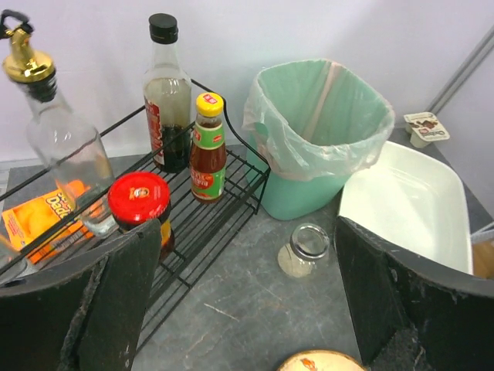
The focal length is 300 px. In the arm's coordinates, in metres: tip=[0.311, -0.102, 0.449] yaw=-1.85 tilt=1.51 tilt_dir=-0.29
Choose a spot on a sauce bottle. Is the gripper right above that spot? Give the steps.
Sauce bottle: pixel (208, 154)
Where the gripper would land: (213, 356)
Offset right in the picture ≈ -0.030 m
Offset up in the picture ≈ 0.205 m
Picture right, in the arm's axes = (cos(yaw), sin(yaw)) = (cos(-1.85), sin(-1.85)) = (-0.276, -0.961)
Picture up, in the arm's axes = (-sin(yaw), cos(yaw)) = (0.961, -0.276)
Move = offset right × picture right + offset up × picture up = -0.030 × (-0.276, -0.961) + 0.205 × (0.961, -0.276) = (0.205, -0.028) m
New position = tip + move = (0.311, -0.102) + (0.205, -0.028) = (0.516, -0.130) m
Distance to move = √(0.205² + (-0.028)²) = 0.207 m
Lined up (within 0.02 m)? 0.207 ≥ 0.02, so no
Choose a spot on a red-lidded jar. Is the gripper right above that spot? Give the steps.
Red-lidded jar: pixel (140, 195)
Where the gripper would land: (213, 356)
Offset right in the picture ≈ -0.099 m
Offset up in the picture ≈ 0.120 m
Picture right, in the arm's axes = (cos(yaw), sin(yaw)) = (cos(-1.85), sin(-1.85)) = (-0.276, -0.961)
Picture up, in the arm's axes = (-sin(yaw), cos(yaw)) = (0.961, -0.276)
Move = offset right × picture right + offset up × picture up = -0.099 × (-0.276, -0.961) + 0.120 × (0.961, -0.276) = (0.143, 0.062) m
New position = tip + move = (0.311, -0.102) + (0.143, 0.062) = (0.454, -0.040) m
Distance to move = √(0.143² + 0.062²) = 0.156 m
Lined up (within 0.02 m)? 0.156 ≥ 0.02, so no
